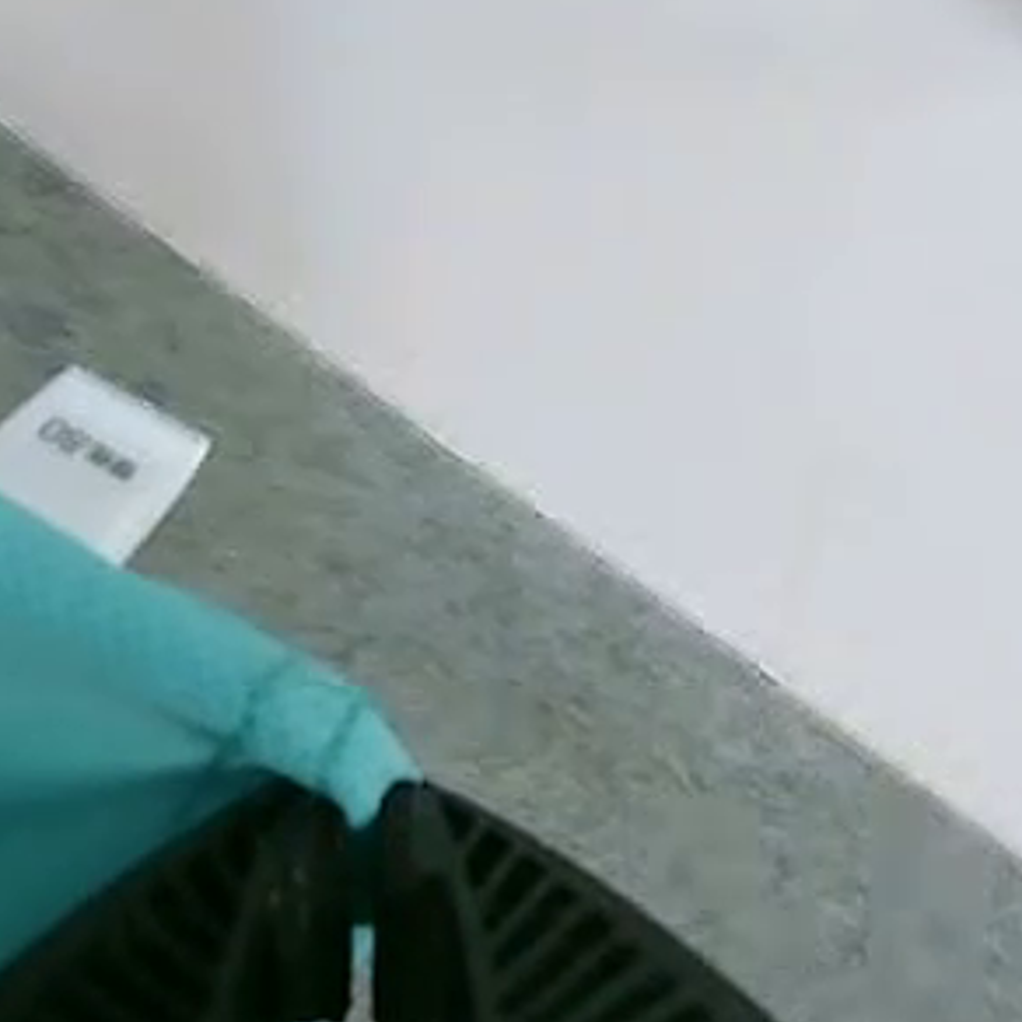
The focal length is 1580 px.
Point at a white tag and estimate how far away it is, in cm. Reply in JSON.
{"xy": [82, 456], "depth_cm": 43.3}
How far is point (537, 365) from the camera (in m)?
0.48
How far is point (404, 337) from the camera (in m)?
0.50
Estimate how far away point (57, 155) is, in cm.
51.8
